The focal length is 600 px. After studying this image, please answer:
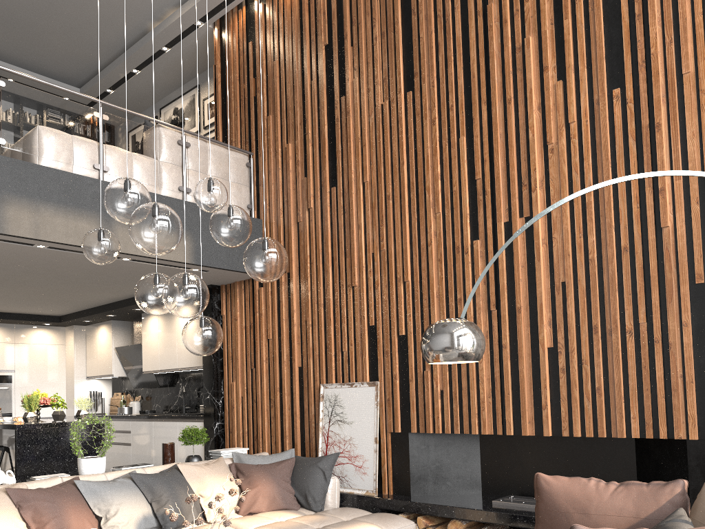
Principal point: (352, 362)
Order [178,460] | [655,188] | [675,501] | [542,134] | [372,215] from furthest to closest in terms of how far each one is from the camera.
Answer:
[178,460] → [372,215] → [542,134] → [655,188] → [675,501]

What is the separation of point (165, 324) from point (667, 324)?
6030 millimetres

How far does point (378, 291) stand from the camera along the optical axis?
538cm

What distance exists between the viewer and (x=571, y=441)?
4669 mm

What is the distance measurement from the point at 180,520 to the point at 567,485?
282 cm

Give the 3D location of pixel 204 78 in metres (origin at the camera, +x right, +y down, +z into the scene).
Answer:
(-2.00, -3.83, 8.12)

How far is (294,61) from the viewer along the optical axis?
6156 millimetres

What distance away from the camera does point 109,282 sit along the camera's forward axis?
6578 millimetres

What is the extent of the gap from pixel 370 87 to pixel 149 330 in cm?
445

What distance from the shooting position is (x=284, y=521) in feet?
15.1

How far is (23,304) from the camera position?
7.81 m

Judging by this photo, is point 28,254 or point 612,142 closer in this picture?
point 612,142

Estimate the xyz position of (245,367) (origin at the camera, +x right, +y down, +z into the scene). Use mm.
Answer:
(-1181, 53, 6650)

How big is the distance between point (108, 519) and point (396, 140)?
3835 millimetres

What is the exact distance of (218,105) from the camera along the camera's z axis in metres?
7.01

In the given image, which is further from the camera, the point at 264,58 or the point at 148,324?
the point at 148,324

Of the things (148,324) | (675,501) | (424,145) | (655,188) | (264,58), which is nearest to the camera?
(675,501)

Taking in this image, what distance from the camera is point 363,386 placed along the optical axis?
17.9ft

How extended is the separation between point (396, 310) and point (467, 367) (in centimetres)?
86

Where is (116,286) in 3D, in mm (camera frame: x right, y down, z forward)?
(-2666, -861, 6793)

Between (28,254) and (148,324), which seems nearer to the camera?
(28,254)

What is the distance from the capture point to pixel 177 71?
8.11 metres

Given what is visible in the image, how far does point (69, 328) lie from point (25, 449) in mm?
3802
